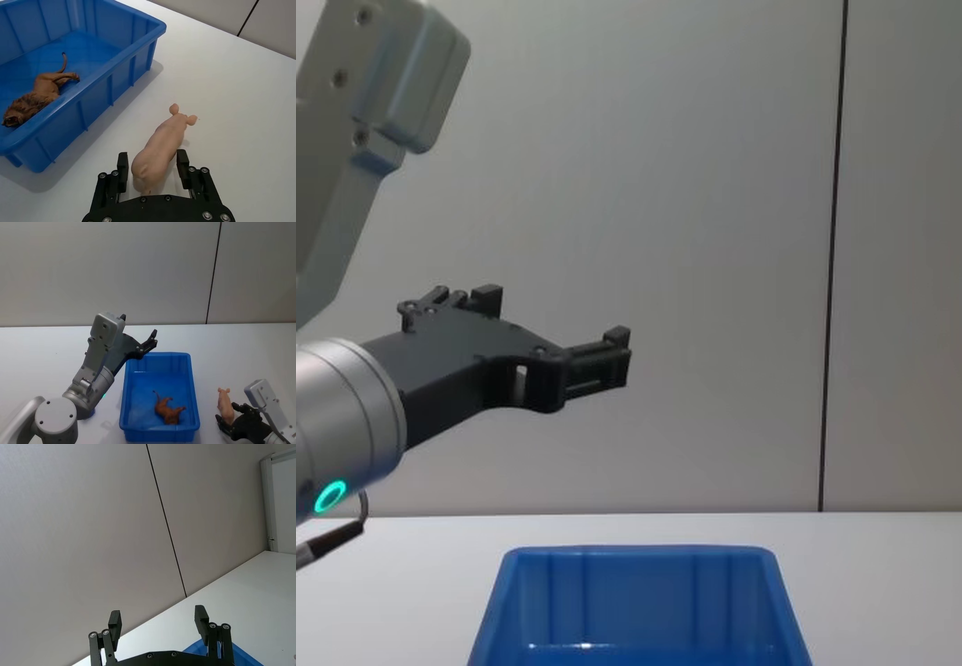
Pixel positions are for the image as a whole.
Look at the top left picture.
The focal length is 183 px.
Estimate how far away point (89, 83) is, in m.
0.158
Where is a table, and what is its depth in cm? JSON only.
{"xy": [231, 92], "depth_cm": 28.8}
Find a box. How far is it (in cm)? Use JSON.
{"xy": [157, 30], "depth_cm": 23.4}
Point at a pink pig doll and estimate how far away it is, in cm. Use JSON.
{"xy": [161, 139], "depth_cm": 16.1}
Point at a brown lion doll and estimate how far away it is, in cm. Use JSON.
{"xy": [37, 95], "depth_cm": 18.4}
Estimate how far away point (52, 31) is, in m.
0.282
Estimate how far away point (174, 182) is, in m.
0.186
